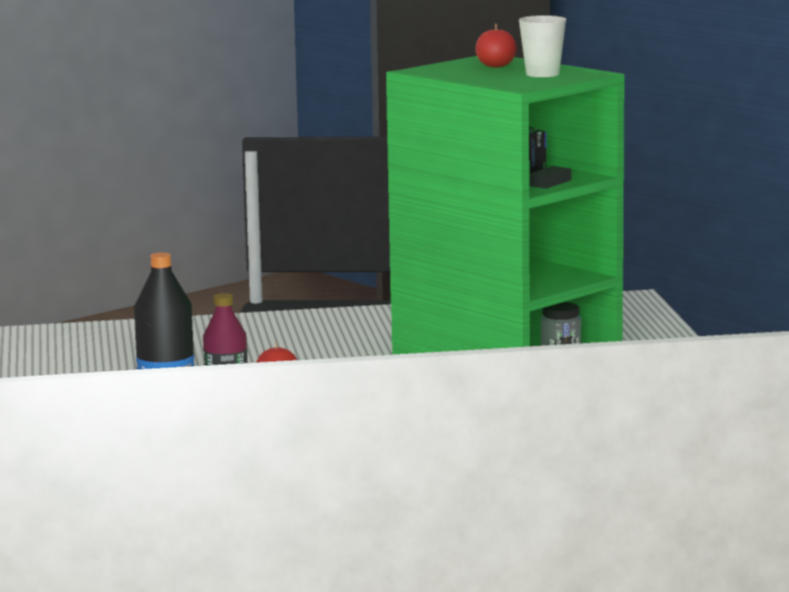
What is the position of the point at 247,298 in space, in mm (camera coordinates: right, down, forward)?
(-455, 8, 7420)

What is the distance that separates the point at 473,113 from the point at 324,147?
176.0 cm

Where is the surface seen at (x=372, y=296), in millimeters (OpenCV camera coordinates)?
(-68, 2, 7415)

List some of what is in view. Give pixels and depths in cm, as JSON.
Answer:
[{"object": "block", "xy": [549, 177], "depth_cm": 383.3}]

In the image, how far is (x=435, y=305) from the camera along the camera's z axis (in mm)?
3949

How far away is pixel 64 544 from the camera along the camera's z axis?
10.645 feet

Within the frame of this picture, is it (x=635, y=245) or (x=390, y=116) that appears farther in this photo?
(x=635, y=245)

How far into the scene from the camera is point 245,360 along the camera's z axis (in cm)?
378.7

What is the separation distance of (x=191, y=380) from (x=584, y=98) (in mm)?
1014

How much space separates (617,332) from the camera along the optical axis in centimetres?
397.2

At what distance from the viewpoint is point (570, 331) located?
392.7cm

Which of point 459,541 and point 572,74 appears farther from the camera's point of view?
point 572,74

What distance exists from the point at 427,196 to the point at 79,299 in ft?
11.387

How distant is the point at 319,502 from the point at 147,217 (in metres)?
4.143

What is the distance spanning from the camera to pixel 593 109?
3.909 m

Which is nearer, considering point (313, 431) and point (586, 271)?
point (313, 431)

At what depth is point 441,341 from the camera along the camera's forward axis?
3956 mm

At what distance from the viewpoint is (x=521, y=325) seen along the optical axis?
3810 mm
